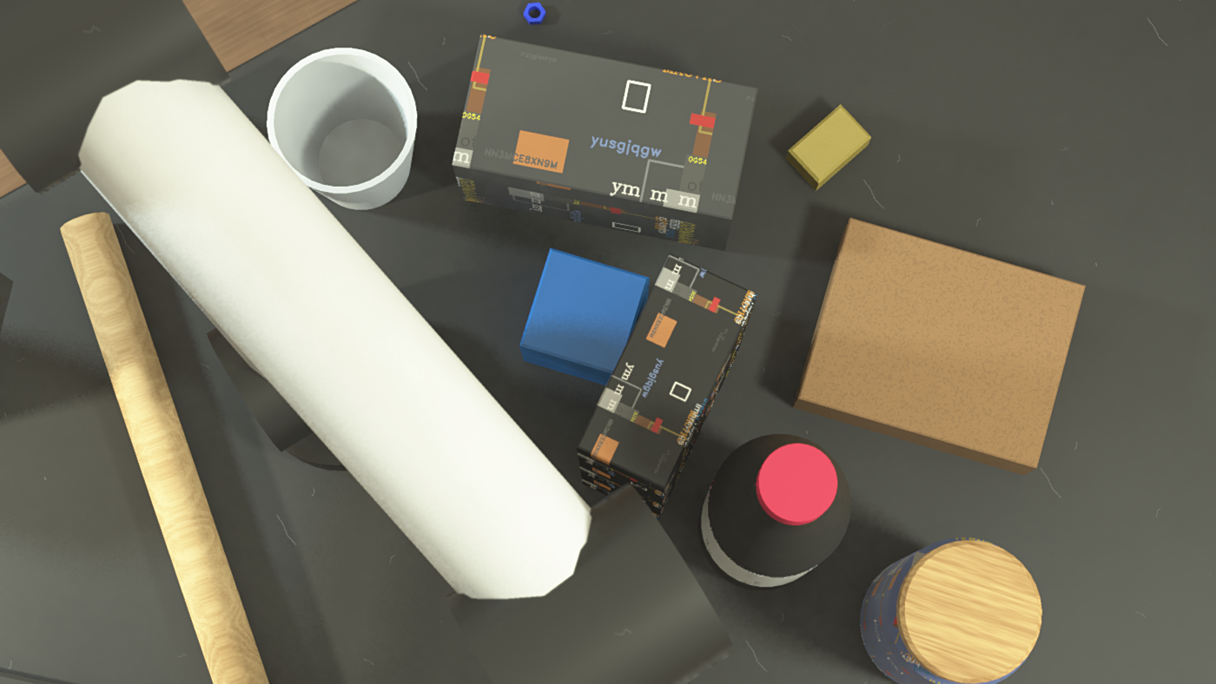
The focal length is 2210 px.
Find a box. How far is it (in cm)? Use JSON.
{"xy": [940, 347], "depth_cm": 105.5}
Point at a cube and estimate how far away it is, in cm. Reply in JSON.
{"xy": [582, 316], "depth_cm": 104.3}
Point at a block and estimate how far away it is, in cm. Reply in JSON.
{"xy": [828, 147], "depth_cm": 108.7}
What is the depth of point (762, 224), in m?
1.100
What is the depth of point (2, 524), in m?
1.078
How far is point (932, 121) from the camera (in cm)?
110.8
